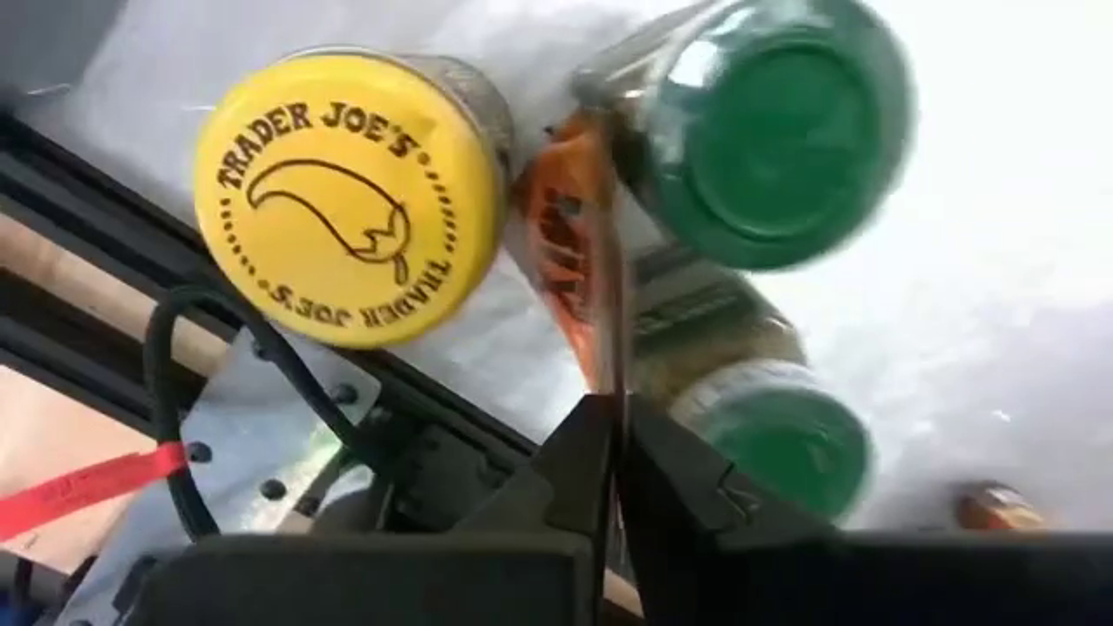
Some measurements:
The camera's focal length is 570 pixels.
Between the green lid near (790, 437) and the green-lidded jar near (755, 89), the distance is 6.9 centimeters.
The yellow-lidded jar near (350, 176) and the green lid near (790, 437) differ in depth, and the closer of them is the yellow-lidded jar.
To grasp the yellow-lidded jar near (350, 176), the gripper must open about 4.8 centimeters.
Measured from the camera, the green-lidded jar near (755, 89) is 8.9 centimeters away.
